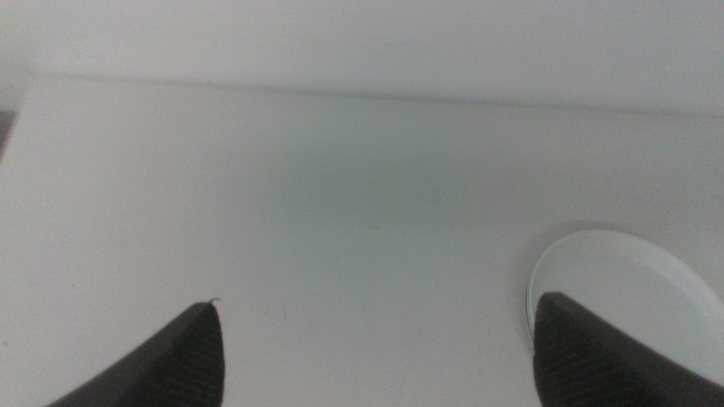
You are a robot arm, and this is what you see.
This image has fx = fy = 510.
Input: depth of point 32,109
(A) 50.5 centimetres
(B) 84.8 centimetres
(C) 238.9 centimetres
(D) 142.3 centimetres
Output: (A)
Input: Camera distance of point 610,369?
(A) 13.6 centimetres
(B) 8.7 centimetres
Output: (B)
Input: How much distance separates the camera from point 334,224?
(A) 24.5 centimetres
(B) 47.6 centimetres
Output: (B)
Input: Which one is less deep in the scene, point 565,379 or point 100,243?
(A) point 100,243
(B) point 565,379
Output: (B)
